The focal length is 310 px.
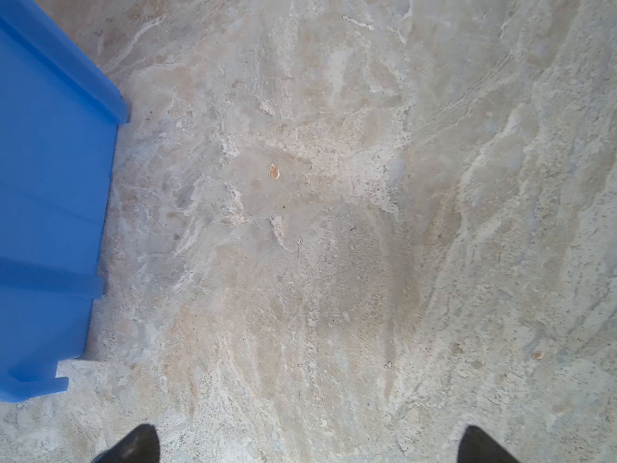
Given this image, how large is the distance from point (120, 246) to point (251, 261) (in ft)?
0.351

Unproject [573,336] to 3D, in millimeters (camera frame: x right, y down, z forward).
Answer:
(150, 56, 173)

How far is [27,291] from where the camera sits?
17.8cm

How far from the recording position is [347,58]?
0.240 meters

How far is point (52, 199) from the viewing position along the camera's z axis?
0.198m

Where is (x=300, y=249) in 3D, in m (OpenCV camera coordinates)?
(-0.006, 0.013, 0.212)

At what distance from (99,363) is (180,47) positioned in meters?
0.243

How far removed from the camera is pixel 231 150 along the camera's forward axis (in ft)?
0.787

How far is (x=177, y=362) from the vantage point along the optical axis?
20.9 centimetres

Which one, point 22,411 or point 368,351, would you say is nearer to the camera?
point 368,351

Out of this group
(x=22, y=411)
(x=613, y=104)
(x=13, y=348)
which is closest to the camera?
(x=13, y=348)

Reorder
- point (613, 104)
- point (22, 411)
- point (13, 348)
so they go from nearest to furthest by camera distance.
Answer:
point (13, 348), point (613, 104), point (22, 411)

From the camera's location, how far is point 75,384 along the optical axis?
0.717 feet

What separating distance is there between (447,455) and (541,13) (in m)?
0.271

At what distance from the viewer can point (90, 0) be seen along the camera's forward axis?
0.303 meters

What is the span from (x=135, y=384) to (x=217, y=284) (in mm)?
87

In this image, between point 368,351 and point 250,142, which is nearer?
point 368,351

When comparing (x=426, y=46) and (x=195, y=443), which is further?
(x=426, y=46)

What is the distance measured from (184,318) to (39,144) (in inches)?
5.22

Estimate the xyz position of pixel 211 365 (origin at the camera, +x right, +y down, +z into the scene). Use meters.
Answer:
(-0.066, 0.086, 0.205)

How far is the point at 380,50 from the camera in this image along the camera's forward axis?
0.776ft

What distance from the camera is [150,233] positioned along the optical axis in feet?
0.774

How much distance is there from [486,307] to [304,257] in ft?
0.380
